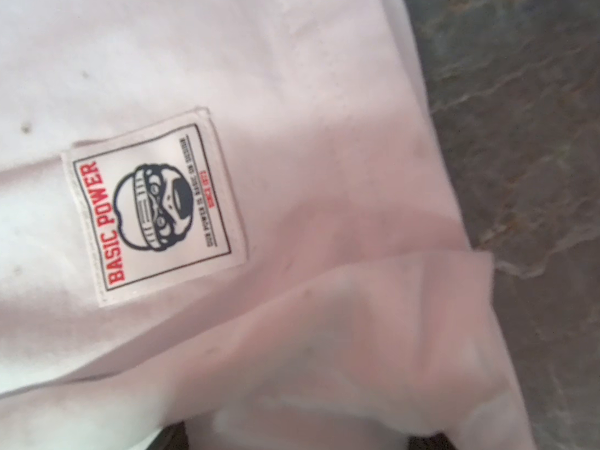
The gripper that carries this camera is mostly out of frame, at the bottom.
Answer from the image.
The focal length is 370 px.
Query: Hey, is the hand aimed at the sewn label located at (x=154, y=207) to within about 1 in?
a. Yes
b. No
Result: b.
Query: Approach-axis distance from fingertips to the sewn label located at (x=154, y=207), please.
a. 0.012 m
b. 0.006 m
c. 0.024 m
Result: c.
